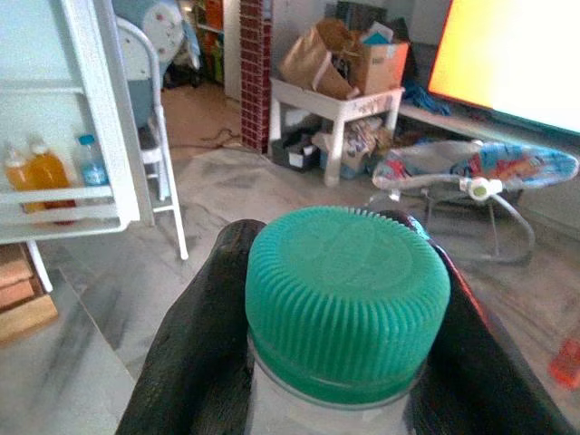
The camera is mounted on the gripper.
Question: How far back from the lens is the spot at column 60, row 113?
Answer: Around 810 mm.

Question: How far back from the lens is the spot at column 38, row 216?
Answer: Around 849 mm.

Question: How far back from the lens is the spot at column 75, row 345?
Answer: Around 959 mm.

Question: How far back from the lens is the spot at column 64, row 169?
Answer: Around 869 mm.

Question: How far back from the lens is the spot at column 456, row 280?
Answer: Around 67 mm.

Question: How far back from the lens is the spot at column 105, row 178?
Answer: Around 843 mm.

